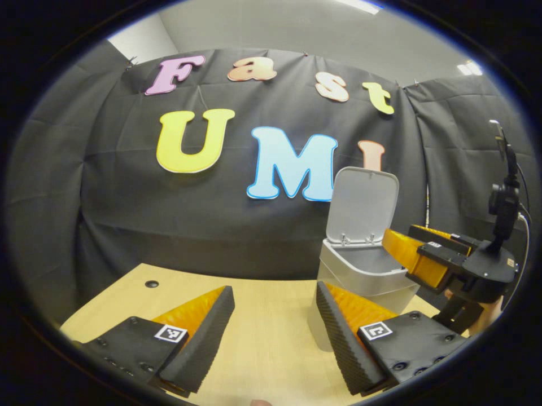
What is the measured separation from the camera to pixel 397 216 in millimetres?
769

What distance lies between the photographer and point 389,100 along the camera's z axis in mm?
732

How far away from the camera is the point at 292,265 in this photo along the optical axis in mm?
740

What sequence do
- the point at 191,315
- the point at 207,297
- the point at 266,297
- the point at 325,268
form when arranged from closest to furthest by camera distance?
the point at 191,315 → the point at 207,297 → the point at 325,268 → the point at 266,297

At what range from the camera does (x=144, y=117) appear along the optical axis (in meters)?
0.588

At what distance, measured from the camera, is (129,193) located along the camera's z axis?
0.612 meters

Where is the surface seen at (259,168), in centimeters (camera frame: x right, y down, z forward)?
(-4.4, -14.7, 67.3)

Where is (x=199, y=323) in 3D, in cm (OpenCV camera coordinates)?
(-4.2, 7.9, 7.7)

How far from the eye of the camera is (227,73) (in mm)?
627

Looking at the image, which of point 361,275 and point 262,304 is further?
point 262,304

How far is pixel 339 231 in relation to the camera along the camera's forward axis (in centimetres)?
44.3

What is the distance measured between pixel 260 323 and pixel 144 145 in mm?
883

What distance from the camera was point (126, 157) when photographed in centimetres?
58.8

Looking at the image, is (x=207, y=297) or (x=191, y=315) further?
(x=207, y=297)

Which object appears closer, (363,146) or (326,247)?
(326,247)

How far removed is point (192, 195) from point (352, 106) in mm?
878

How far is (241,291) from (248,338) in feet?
0.850

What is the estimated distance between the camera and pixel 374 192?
16.88 inches

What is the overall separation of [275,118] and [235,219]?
0.496 meters

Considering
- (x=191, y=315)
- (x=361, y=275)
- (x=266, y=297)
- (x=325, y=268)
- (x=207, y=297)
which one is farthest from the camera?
(x=266, y=297)

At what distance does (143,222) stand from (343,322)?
0.822m

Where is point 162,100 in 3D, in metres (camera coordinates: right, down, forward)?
(-0.498, -0.546, 0.595)

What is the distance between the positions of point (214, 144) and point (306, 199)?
1.443 ft
